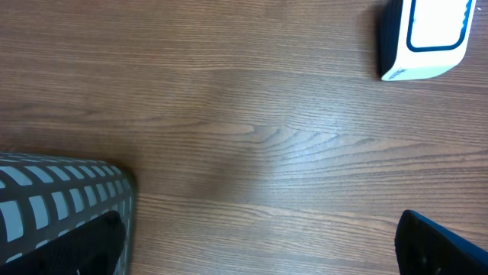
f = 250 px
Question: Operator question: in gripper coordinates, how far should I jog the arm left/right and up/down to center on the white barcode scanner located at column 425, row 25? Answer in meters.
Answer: 0.229 meters right / 0.064 meters up

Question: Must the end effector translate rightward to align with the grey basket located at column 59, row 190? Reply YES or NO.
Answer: NO

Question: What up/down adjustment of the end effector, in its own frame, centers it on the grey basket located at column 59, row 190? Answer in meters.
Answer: 0.058 meters down

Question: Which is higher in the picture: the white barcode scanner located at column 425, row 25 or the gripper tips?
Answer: The white barcode scanner located at column 425, row 25

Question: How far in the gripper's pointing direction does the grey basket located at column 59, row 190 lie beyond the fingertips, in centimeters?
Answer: Approx. 9.4 centimeters

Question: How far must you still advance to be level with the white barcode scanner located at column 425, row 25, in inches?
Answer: Approx. 10.7 inches

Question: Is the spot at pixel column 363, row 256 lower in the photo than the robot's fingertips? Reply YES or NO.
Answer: YES

